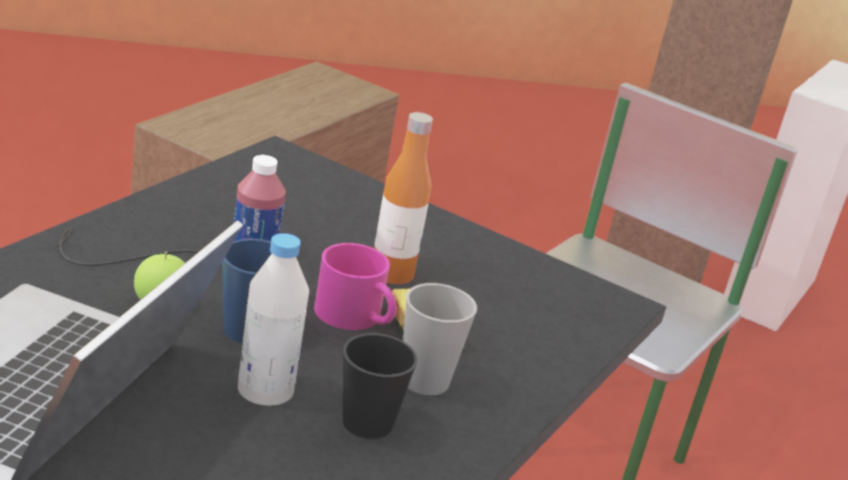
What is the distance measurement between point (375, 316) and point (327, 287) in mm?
70

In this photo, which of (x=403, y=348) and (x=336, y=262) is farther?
(x=336, y=262)

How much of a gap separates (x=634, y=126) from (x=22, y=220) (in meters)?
1.762

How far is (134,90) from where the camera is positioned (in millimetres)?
4354

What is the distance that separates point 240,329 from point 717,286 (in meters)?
2.634

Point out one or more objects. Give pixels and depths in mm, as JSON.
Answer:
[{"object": "bottle", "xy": [274, 326], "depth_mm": 1290}, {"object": "cup", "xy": [436, 334], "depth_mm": 1358}]

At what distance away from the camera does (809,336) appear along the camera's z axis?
3.618 metres

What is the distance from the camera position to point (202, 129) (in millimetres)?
3072

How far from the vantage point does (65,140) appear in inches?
153.83

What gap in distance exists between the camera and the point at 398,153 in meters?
4.269

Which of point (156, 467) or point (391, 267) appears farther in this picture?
point (391, 267)

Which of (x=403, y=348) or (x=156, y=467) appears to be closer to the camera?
(x=156, y=467)

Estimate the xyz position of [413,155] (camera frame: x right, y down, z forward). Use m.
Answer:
(-0.013, -0.108, 1.547)

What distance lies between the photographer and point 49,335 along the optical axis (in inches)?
53.61

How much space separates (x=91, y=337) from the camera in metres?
1.372

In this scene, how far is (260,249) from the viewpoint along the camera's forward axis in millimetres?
1451

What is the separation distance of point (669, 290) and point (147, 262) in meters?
1.569

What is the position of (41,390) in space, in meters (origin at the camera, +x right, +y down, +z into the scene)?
(-0.404, 0.159, 1.274)
